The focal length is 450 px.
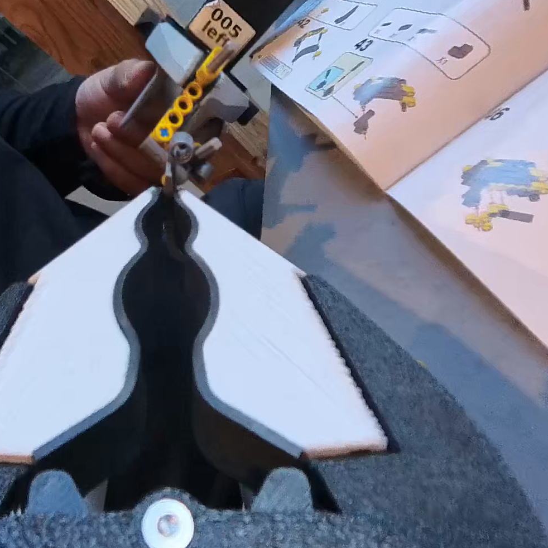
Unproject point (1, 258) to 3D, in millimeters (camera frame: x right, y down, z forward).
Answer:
(-173, -10, 253)

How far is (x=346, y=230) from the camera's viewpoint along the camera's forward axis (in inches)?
9.02

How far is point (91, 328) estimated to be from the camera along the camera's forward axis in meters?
0.08

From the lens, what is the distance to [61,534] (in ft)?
0.16

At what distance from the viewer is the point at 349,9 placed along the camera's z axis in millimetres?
282

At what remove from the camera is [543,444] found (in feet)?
0.53

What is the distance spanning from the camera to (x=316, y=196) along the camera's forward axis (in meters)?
0.25

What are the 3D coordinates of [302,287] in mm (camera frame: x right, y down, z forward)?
(4, 2, 99)

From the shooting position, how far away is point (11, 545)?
0.05 meters

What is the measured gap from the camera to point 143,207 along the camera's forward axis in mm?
116

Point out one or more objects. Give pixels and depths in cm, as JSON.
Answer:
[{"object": "table", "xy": [407, 259], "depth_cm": 20.8}, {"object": "yellow holed beam", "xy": [184, 103], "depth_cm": 18.4}]
